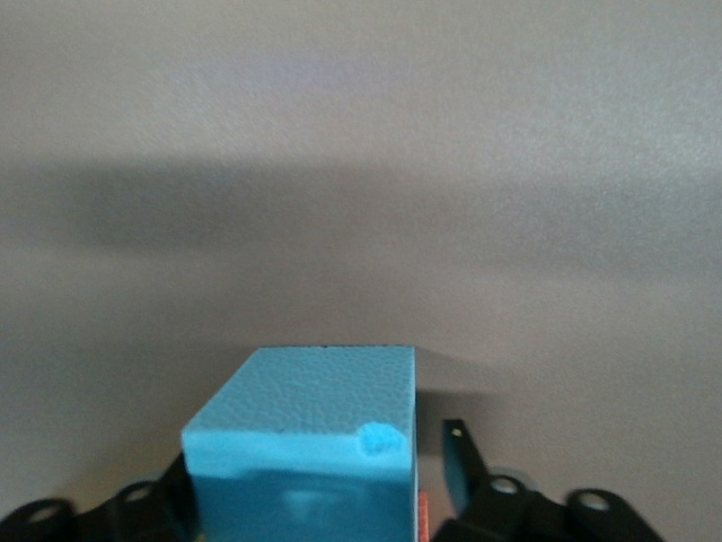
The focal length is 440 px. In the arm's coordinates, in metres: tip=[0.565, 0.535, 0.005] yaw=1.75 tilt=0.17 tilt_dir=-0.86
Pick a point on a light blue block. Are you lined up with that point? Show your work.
Light blue block: at (299, 452)
Where the gripper would land: (337, 424)
Offset right in the picture ≈ 0.002 m
Offset up in the picture ≈ 0.027 m, ignoring height (the point only appears below the landing spot because of the viewpoint)
Picture right, in the arm's axes = (cos(yaw), sin(yaw)) = (cos(1.75), sin(1.75)) = (-0.178, 0.984)
Picture up, in the arm's axes = (-sin(yaw), cos(yaw)) = (-0.984, -0.178)
Move = offset right * picture right + offset up * picture up = 0.002 * (-0.178, 0.984) + 0.027 * (-0.984, -0.178) = (-0.027, -0.003) m
New position = tip + move = (0.565, 0.535) + (-0.027, -0.003) = (0.538, 0.532) m
Length of the move = sqrt((-0.027)^2 + (-0.003)^2) = 0.027 m
Lined up (within 0.02 m)? 0.027 >= 0.02, so no
